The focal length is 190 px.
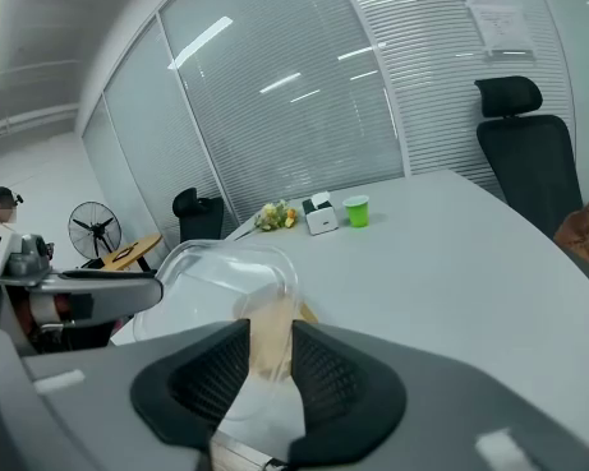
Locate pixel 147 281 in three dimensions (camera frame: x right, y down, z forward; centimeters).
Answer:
(-11.8, 3.9, 12.8)

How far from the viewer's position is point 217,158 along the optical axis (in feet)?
3.681

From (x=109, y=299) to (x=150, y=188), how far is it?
1.906m

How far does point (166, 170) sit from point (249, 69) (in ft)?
3.346

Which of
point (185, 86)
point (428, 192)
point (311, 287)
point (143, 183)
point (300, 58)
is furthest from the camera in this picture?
point (143, 183)

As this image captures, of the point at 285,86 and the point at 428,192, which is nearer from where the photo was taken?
the point at 428,192

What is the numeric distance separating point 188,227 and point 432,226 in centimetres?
129.9

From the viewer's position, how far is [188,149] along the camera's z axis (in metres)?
1.158

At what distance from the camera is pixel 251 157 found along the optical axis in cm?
105.2

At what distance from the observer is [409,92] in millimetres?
675

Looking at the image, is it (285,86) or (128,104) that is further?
(128,104)

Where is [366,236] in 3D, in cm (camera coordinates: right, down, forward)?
(18.8, 0.4, 49.7)

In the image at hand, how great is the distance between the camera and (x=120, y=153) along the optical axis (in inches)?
55.54

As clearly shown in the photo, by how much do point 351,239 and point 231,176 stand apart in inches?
36.72

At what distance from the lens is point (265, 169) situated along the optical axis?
1.063m

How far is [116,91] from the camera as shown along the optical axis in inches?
42.11

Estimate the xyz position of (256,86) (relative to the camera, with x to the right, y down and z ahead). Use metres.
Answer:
(-0.184, -0.791, 0.842)

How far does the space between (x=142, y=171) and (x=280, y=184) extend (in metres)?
1.403

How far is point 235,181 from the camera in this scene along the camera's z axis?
1.164 meters

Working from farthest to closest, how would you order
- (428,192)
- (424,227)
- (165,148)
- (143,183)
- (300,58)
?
(143,183) > (165,148) > (300,58) > (428,192) > (424,227)

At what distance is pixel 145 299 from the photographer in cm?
12.3

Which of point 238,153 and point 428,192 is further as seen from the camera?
point 238,153

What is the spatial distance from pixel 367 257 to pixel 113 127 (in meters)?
2.452
